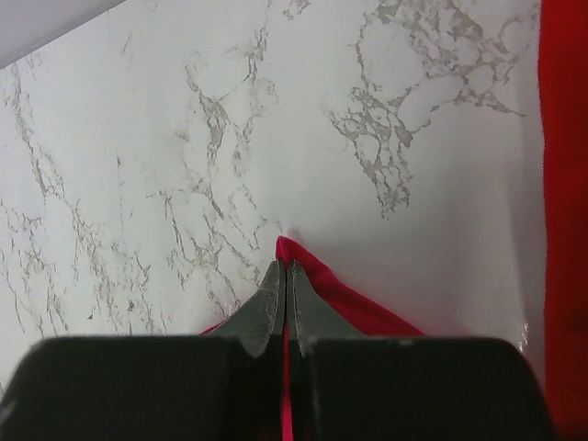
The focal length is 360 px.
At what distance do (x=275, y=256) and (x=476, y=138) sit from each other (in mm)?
92

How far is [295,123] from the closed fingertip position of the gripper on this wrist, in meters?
0.06

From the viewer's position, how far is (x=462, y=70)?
0.13 meters

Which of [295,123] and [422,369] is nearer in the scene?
[422,369]

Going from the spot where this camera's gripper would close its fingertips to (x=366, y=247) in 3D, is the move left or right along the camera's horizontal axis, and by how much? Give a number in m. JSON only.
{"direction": "right", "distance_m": 0.031}

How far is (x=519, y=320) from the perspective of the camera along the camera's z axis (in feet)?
0.39

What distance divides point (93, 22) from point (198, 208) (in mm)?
142

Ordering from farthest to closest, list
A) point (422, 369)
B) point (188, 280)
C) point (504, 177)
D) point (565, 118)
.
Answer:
point (188, 280)
point (504, 177)
point (565, 118)
point (422, 369)

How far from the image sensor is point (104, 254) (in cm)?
21.2

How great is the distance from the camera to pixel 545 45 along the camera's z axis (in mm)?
105

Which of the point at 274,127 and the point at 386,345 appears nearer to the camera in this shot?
the point at 386,345

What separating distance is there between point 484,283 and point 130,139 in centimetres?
18.9

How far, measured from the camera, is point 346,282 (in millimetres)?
146

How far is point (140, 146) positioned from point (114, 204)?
38mm

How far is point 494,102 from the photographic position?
122 millimetres

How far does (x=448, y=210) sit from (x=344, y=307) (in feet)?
0.17

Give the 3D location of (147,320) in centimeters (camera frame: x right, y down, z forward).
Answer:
(-7.9, 5.4, 19.6)

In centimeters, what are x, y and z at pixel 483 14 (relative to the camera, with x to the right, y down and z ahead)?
(6.7, -7.2, 12.4)

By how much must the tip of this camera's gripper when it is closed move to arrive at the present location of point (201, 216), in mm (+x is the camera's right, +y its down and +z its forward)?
(-43, -23, 30)

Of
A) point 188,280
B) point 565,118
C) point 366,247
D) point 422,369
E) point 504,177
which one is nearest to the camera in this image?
point 422,369

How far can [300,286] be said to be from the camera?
114 millimetres

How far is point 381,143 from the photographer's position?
140 mm

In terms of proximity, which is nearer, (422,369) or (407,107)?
(422,369)

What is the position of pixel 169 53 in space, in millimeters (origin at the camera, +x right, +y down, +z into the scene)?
(-65, -89, 189)

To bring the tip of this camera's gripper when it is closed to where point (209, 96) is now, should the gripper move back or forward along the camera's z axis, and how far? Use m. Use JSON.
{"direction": "forward", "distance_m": 0.028}

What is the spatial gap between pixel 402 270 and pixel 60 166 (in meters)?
0.22

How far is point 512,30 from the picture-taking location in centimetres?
12.0
